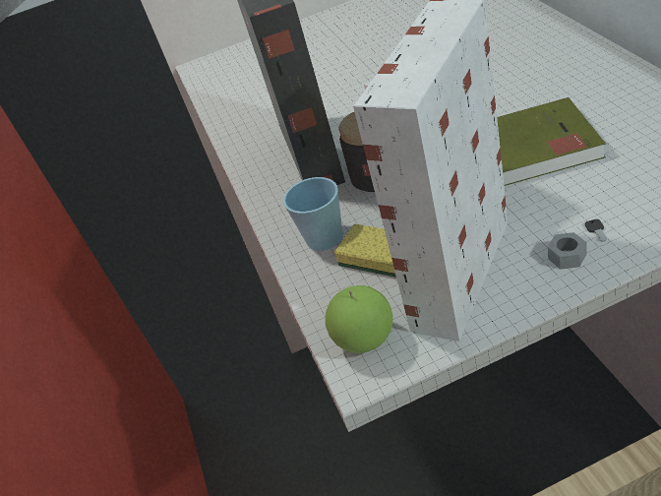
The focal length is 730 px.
<question>Depth estimate for the key at [596, 228], please. Tell me briefly.</question>
<answer>About 86.9 centimeters from the camera.</answer>
<question>Depth estimate for the spot at pixel [477, 163], please. Tell me briefly.</question>
<answer>About 77.4 centimeters from the camera.</answer>
<question>Depth estimate for the sponge at [366, 250], please. Tell me briefly.</question>
<answer>About 90.8 centimeters from the camera.</answer>
<question>Depth estimate for the box at [437, 163], please. Tell me briefly.</question>
<answer>About 66.5 centimeters from the camera.</answer>
<question>Depth estimate for the book at [546, 141], please. Tell me briefly.</question>
<answer>About 98.7 centimeters from the camera.</answer>
<question>Depth estimate for the spot at pixel [568, 425], please. Tell me briefly.</question>
<answer>About 170.1 centimeters from the camera.</answer>
<question>What is the Euclidean distance between the key at [596, 228] and the book at [546, 141]? Tell me briefly.</question>
<answer>My estimate is 17.2 centimeters.</answer>
<question>How far from the camera would you say the spot at pixel [544, 106] is? Tell me briefly.</question>
<answer>104.8 centimeters.</answer>
